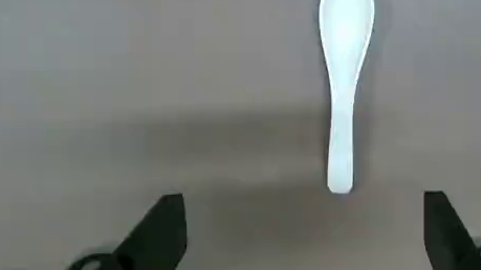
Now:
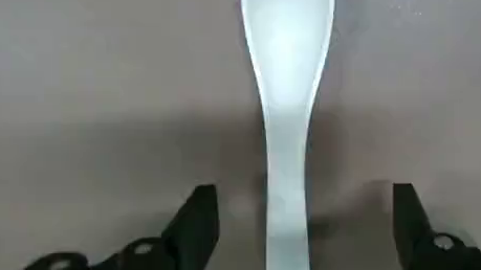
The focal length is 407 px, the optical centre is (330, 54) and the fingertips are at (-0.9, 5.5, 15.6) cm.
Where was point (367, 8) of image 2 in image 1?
[394, 22]
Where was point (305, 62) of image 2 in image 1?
[354, 56]
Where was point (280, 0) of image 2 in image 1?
[341, 20]
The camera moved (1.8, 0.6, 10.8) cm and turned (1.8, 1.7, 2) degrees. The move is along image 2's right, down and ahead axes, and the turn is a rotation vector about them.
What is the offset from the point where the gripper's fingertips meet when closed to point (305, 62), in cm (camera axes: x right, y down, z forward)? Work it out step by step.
Same point in image 1: (354, 56)
Lens distortion: small
Corrected for the turn = (354, 56) rotated by (-1.8, -1.7, -2) degrees = (342, 68)
Disparity in x = 342 - 305 = 37 px
Pixels from centre = 342 - 330 = 12 px
Depth = (focal length * move right - pixels from centre * move ahead) / disparity = (407 * 1.8 - 12 * 10.8) / 37 = (732.6 - 129.6) / 37 = 603 / 37 = 16.3 cm
Right of the camera = (x - centre x) * depth / focal length = (305 - 330) * 16.3 / 407 = -1.0 cm
Down from the camera = (y - centre y) * depth / focal length = (62 - 54) * 16.3 / 407 = 0.3 cm
From the fingertips = (right, down, depth) - fingertips = (-1.0, 0.3, 16.3) - (-0.9, 5.5, 15.6) = (-0.1, -5.2, 0.7) cm
Would the fingertips close on that exact spot? no
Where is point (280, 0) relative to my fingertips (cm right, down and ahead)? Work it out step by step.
Same point in image 1: (341, 20)
Lens distortion: small
Corrected for the turn = (341, 20) rotated by (-1.8, -1.7, -2) degrees = (328, 33)
Disparity in x = 328 - 280 = 48 px
Pixels from centre = 328 - 330 = -2 px
Depth = (focal length * move right - pixels from centre * move ahead) / disparity = (407 * 1.8 - (-2) * 10.8) / 48 = (732.6 - (-21.6)) / 48 = 754.2 / 48 = 15.7 cm
Right of the camera = (x - centre x) * depth / focal length = (280 - 330) * 15.7 / 407 = -1.9 cm
Down from the camera = (y - centre y) * depth / focal length = (0 - 54) * 15.7 / 407 = -2.1 cm
From the fingertips = (right, down, depth) - fingertips = (-1.9, -2.1, 15.7) - (-0.9, 5.5, 15.6) = (-1.0, -7.6, 0.1) cm
Would the fingertips close on that exact spot? no
